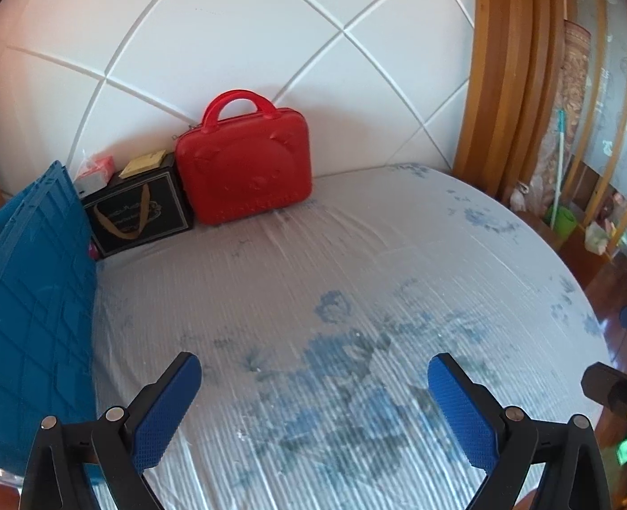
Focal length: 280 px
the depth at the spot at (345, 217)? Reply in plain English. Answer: Measured from the camera, the spot at (345, 217) is 65.1 cm away.
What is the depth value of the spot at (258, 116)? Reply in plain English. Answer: Relative to the camera, the spot at (258, 116) sits at a depth of 53.3 cm.
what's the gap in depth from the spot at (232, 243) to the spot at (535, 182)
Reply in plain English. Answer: From the viewpoint, the spot at (535, 182) is farther than the spot at (232, 243) by approximately 37.5 cm.
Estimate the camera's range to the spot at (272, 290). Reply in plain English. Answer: The z-distance from the camera to the spot at (272, 290) is 49.7 cm.
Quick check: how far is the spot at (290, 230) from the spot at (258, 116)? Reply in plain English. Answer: The distance separating the spot at (290, 230) and the spot at (258, 116) is roughly 26.7 cm.
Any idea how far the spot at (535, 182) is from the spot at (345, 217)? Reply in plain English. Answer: The vector from the spot at (535, 182) to the spot at (345, 217) has a length of 107.2 cm.
